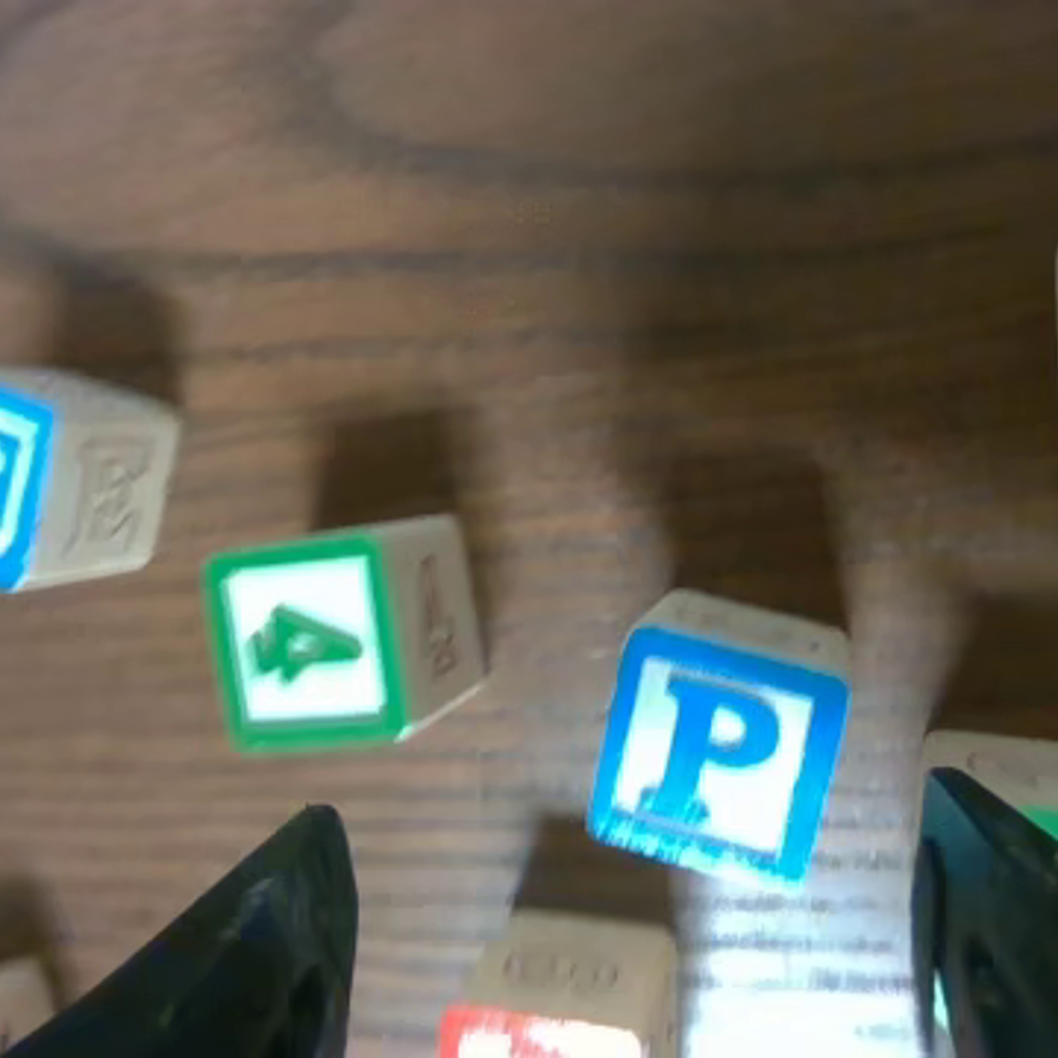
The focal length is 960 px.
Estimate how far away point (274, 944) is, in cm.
7.5
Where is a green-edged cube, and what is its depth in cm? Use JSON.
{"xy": [345, 621], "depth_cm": 13.6}
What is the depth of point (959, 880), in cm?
8.5
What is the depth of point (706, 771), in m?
0.12
